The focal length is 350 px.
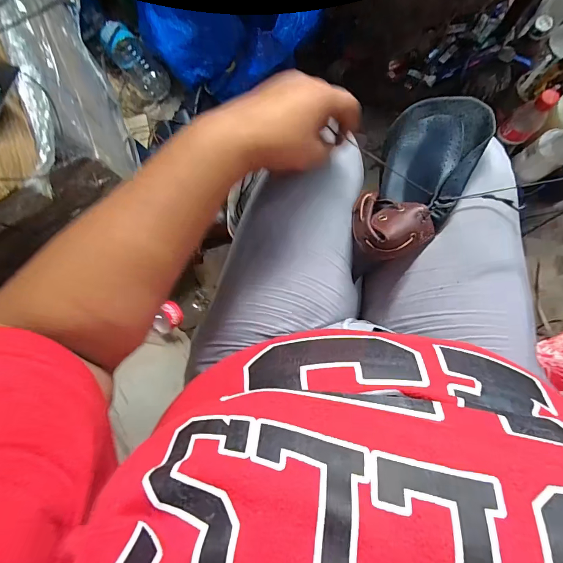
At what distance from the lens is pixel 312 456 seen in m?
0.14

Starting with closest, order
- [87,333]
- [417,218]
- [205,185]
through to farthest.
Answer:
1. [87,333]
2. [205,185]
3. [417,218]

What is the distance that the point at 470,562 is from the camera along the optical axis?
116 millimetres

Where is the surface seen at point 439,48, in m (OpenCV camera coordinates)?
(0.326, -0.484, 0.728)

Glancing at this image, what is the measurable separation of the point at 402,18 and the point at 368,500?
679mm

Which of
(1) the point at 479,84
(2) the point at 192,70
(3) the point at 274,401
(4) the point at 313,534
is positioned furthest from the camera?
(2) the point at 192,70

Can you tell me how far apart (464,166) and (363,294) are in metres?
0.16

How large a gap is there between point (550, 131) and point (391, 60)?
0.34 metres

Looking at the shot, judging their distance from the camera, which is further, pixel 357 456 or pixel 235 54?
pixel 235 54

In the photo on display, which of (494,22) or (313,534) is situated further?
(494,22)

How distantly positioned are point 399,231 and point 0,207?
16.44 inches

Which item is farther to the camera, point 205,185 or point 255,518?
point 205,185

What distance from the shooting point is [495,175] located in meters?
0.34

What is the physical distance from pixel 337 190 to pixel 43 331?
0.868ft

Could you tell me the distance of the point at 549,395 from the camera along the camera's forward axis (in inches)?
8.71

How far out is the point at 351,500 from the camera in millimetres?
127

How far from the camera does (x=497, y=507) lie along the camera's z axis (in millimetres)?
126

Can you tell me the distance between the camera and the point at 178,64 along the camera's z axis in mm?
766

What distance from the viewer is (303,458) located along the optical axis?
139mm

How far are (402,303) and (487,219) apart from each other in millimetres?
106

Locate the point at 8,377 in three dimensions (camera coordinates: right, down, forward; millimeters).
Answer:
(-135, 48, 174)

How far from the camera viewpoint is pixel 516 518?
0.405 feet

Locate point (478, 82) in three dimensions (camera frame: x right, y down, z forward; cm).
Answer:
(37.8, -38.1, 67.3)
